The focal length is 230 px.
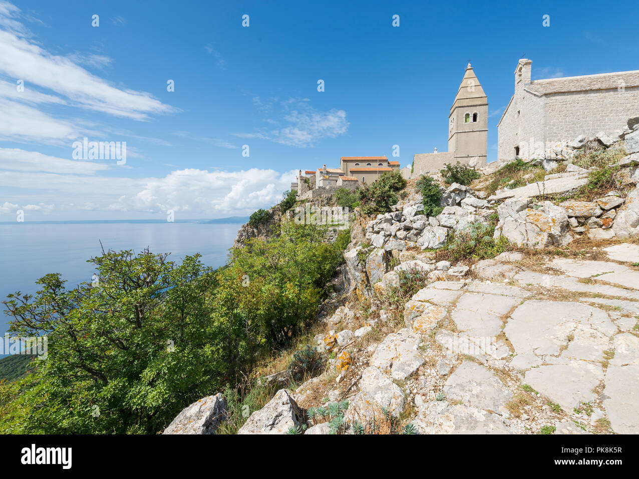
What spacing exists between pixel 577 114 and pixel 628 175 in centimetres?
997

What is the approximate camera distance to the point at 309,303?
546 inches

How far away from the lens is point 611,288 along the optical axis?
4.50 m

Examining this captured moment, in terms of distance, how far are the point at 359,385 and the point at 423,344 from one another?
1.41 metres

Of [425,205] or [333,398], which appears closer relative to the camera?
[333,398]

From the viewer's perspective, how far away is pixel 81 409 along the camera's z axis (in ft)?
20.5

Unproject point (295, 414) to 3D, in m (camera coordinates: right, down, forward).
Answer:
(-0.34, 2.53, 3.33)

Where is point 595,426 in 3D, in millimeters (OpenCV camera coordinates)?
(2790, 1892, 2294)

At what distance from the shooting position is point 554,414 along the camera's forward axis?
98.6 inches

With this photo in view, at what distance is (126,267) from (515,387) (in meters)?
10.3

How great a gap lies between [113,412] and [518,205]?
14315 mm

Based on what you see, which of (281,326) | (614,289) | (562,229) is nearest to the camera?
(614,289)

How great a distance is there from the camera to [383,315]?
651 cm

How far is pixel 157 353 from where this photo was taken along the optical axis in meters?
7.28

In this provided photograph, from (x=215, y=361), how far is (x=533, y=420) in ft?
28.3

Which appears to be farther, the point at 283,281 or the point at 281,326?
the point at 283,281

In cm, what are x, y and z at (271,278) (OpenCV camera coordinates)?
(-337, 270, 1616)

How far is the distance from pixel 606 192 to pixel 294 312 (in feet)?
45.2

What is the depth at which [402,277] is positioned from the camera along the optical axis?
720cm

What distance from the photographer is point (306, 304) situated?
13744 millimetres

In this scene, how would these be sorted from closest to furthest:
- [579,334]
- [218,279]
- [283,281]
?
1. [579,334]
2. [218,279]
3. [283,281]

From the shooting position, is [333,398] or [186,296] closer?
[333,398]

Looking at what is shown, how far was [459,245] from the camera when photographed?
304 inches
